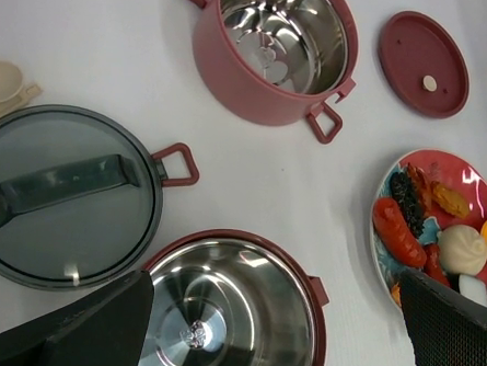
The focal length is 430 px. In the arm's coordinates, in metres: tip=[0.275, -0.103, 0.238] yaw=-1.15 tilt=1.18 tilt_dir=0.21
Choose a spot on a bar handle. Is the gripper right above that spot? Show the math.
Bar handle: at (50, 198)
Going straight down, the gripper lands at: (152, 312)
Gap right in the picture ≈ -0.081 m
Gap up in the picture ≈ 0.071 m
Picture right, in the arm's axes = (cos(yaw), sin(yaw)) = (cos(-1.15), sin(-1.15)) = (0.408, -0.913)
Picture up, in the arm's axes = (-sin(yaw), cos(yaw)) = (0.913, 0.408)
Move = gap right × picture right + gap up × picture up = -0.081 × (0.408, -0.913) + 0.071 × (0.913, 0.408) = (0.032, 0.103) m
New position = tip + move = (0.275, -0.103) + (0.032, 0.103) = (0.307, 0.000) m
Distance to move = √(0.032² + 0.103²) = 0.108 m
Lined up (within 0.02 m)? 0.108 ≥ 0.02, so no
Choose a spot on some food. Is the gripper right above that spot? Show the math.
Food: at (445, 236)
Going straight down, the gripper lands at: (152, 312)
Gap right in the picture ≈ 0.310 m
Gap up in the picture ≈ 0.090 m
Picture right, in the arm's axes = (cos(yaw), sin(yaw)) = (cos(-1.15), sin(-1.15)) = (0.408, -0.913)
Picture up, in the arm's axes = (-sin(yaw), cos(yaw)) = (0.913, 0.408)
Move = gap right × picture right + gap up × picture up = 0.310 × (0.408, -0.913) + 0.090 × (0.913, 0.408) = (0.209, -0.246) m
New position = tip + move = (0.275, -0.103) + (0.209, -0.246) = (0.484, -0.349) m
Distance to move = √(0.209² + (-0.246)²) = 0.323 m
Lined up (within 0.02 m)? 0.323 ≥ 0.02, so no
